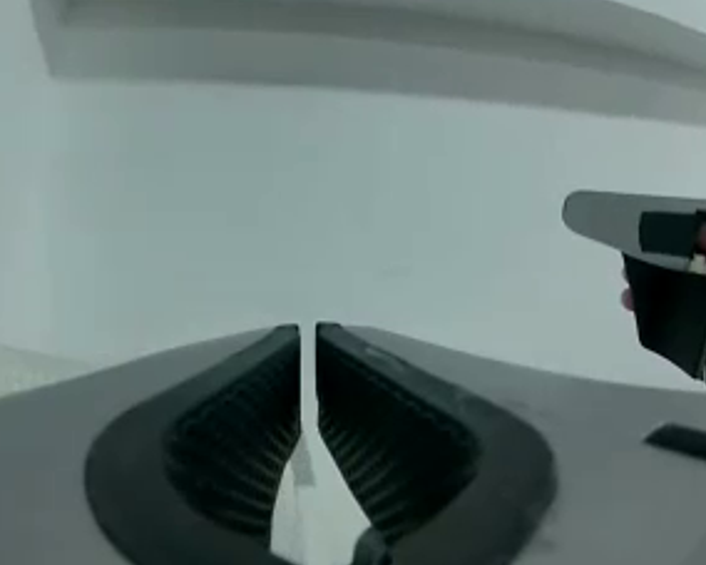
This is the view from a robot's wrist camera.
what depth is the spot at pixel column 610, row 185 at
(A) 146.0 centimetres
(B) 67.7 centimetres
B
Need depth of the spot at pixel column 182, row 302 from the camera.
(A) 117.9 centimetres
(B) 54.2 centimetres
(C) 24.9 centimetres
B
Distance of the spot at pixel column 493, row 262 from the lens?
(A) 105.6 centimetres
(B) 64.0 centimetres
B
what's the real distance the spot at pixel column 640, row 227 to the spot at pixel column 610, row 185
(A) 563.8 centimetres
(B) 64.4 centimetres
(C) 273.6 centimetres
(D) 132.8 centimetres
B
